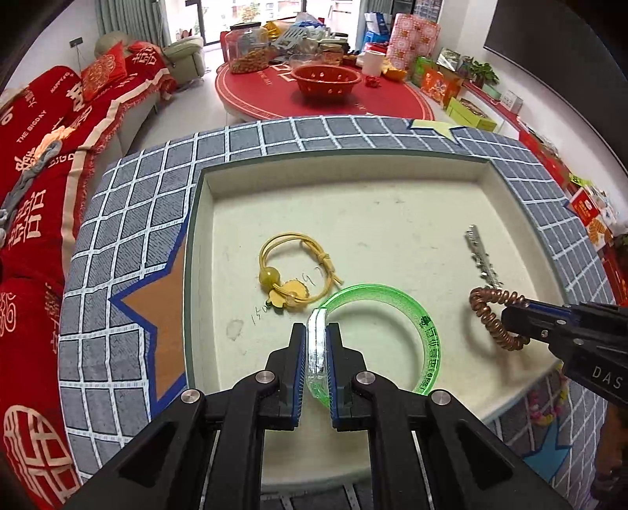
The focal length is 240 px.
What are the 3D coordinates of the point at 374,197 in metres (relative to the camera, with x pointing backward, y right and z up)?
(-0.197, 0.049, 0.061)

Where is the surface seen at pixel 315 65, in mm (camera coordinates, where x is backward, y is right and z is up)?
(-515, -4, 582)

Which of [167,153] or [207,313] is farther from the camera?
[167,153]

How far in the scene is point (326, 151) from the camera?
178 mm

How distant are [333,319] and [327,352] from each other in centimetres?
4.9

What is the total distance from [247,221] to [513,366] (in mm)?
244

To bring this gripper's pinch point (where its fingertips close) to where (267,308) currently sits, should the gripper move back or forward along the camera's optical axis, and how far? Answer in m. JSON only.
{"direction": "forward", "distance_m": 0.019}

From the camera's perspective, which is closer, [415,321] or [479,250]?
[415,321]

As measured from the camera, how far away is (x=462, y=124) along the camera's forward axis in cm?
135.7

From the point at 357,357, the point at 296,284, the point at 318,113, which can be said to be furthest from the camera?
the point at 318,113

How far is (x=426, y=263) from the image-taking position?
0.17 metres

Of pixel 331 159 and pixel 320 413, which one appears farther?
pixel 331 159

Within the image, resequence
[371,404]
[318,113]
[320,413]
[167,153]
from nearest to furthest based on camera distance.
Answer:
1. [371,404]
2. [320,413]
3. [167,153]
4. [318,113]

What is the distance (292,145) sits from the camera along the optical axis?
235 millimetres

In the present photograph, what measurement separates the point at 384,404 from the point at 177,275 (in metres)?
0.16

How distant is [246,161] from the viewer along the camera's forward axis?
6.68 inches

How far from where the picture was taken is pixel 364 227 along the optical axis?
18.2 centimetres

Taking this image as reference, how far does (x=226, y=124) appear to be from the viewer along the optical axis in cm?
119.4

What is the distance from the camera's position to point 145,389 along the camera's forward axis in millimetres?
120

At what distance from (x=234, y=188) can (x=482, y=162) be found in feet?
0.84

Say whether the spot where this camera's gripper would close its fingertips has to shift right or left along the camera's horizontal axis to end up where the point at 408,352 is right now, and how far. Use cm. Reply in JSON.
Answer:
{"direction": "right", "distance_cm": 5.8}

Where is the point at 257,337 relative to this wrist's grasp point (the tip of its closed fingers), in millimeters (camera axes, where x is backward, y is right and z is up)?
(-11, -36, -8)

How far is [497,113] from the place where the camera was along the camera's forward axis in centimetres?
116.4

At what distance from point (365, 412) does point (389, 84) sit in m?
0.93

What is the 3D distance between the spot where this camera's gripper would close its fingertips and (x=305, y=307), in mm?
24

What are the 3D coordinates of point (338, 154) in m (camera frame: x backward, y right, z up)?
(-0.179, 0.017, 0.091)

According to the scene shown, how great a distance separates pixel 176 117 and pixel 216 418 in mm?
1921
